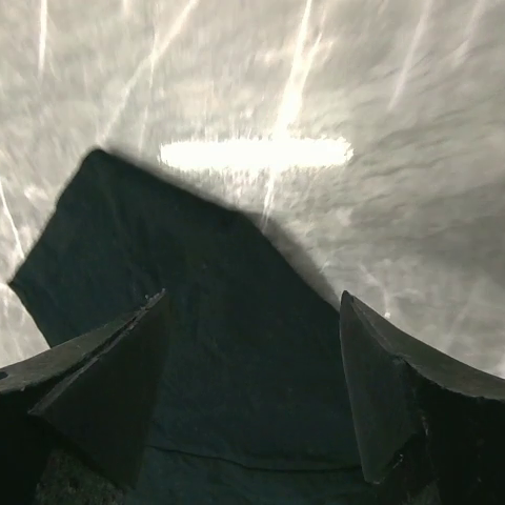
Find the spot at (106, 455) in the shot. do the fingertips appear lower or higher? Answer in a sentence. In the shot, the fingertips appear higher than the spot at (106, 455).
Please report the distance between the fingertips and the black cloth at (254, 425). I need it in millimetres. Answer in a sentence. The black cloth lies roughly 108 millimeters from the fingertips.
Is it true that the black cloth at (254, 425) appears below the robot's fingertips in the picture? Yes.
